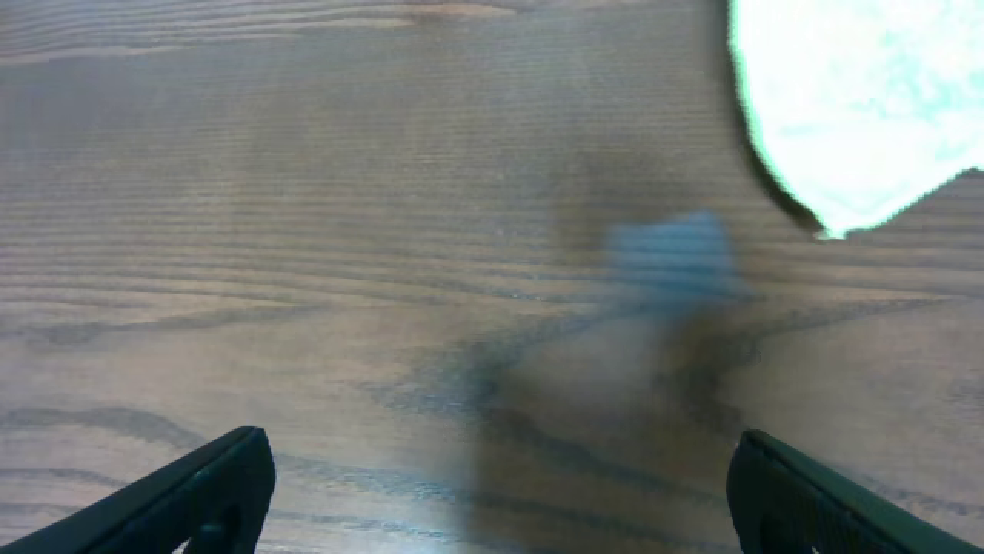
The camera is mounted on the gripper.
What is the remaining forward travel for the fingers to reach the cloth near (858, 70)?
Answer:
approximately 7.2 inches
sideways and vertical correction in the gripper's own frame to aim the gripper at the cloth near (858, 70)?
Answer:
right: 6.8 inches / up: 2.3 inches
